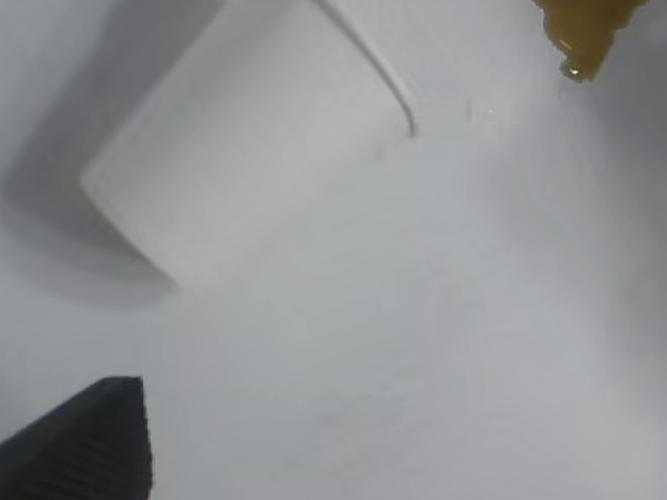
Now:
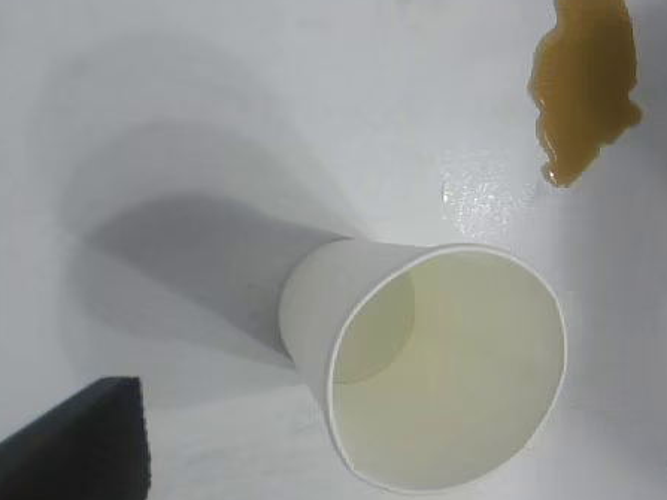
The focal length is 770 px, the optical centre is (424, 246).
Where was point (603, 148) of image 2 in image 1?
[618, 33]
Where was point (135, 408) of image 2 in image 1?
on the gripper
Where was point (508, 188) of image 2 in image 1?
[532, 95]
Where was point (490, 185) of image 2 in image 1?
[513, 96]
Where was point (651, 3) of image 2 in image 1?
out of view
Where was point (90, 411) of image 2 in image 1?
on the gripper
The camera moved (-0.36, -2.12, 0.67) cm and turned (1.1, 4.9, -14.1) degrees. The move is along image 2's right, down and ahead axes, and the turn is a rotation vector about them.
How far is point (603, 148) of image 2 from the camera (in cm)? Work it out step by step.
Same point in image 1: (618, 33)
Lens distortion: small
Without the rotation = (618, 33) rotated by (-1.1, -4.9, 14.1) degrees = (592, 97)
Disparity in y = 97 - 148 = -51 px
Pixels from centre = 97 - 246 = -149 px
Depth = (focal length · move down - pixels from centre · move ahead) / disparity = (770 · (-2.12) - (-149) · 0.67) / (-51) = (-1632.4 - (-99.83)) / (-51) = -1532.57 / (-51) = 30.1 cm
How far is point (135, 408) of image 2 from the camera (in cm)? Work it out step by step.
Same point in image 1: it moves with the camera, so can't triangulate
Depth ≈ 11.8 cm
